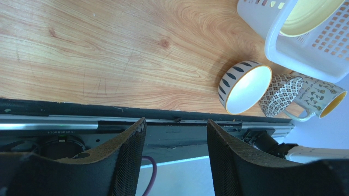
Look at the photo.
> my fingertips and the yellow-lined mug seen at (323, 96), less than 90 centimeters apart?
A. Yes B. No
A
